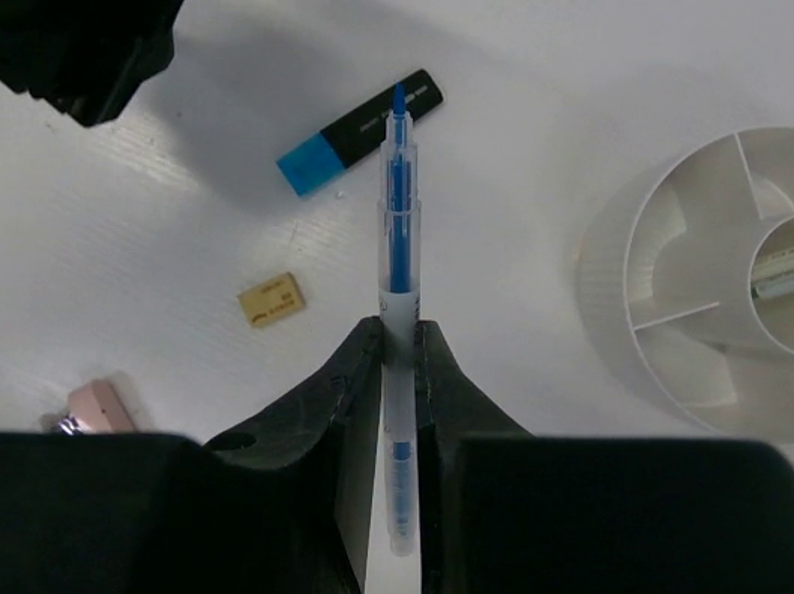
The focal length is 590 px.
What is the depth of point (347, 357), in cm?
11.5
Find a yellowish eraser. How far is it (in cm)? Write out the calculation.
Position in the image: (276, 299)
Edges: (245, 313), (298, 288)
Span in pixels = sqrt((298 - 245)**2 + (313 - 288)**2) = 59 px
True span ~ 3.5 cm
Depth = focal length * true span / span in pixels = 590 * 3.5 / 59 = 35.0 cm
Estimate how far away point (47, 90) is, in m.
0.221
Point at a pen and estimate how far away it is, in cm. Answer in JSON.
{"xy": [400, 210], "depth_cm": 13.3}
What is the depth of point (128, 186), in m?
0.349
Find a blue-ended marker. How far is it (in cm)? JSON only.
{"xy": [356, 134], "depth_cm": 34.1}
